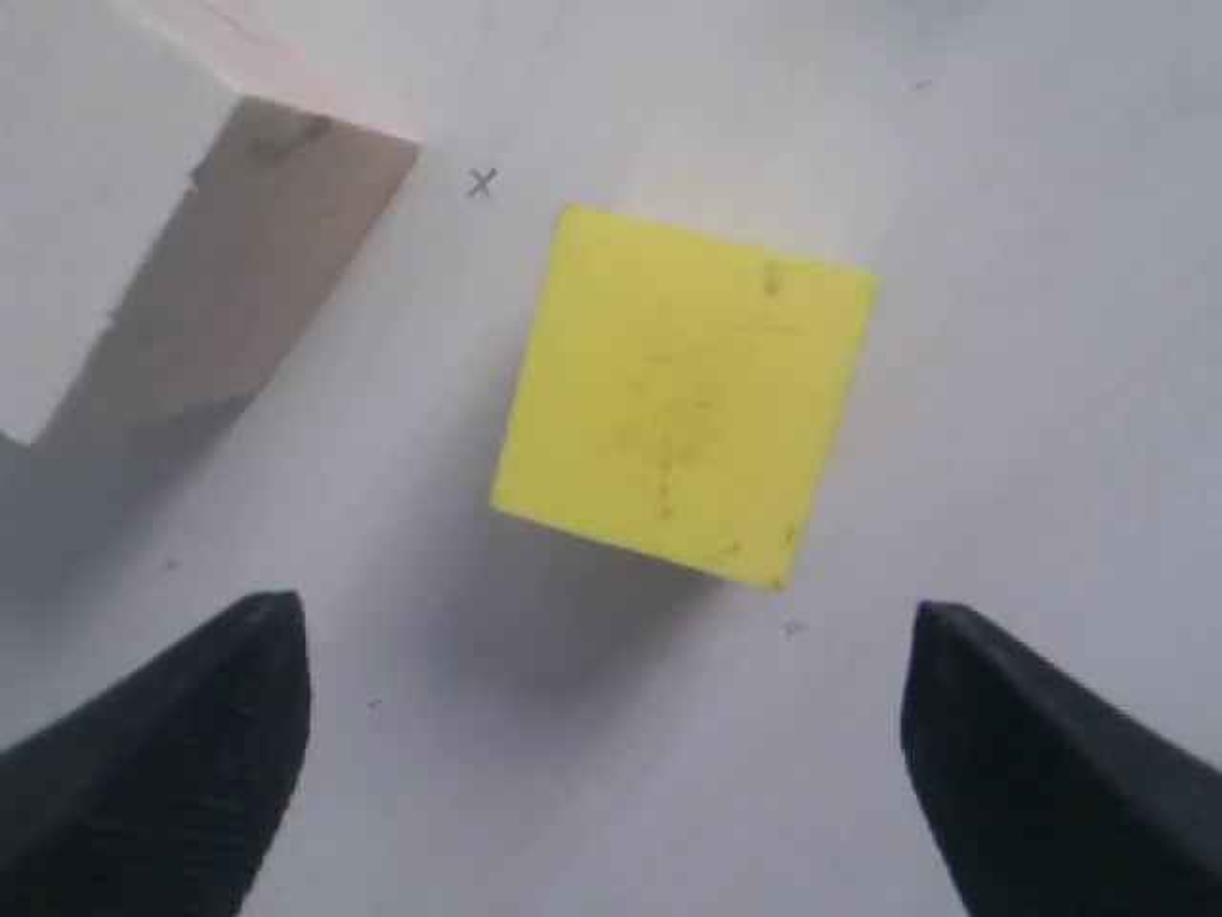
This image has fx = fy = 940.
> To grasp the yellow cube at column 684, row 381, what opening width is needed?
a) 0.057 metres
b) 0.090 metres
a
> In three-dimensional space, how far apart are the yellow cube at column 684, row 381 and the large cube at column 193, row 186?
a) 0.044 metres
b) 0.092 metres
b
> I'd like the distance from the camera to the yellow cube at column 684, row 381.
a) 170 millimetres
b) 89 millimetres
a
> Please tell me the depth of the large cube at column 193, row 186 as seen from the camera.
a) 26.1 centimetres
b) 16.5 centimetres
b
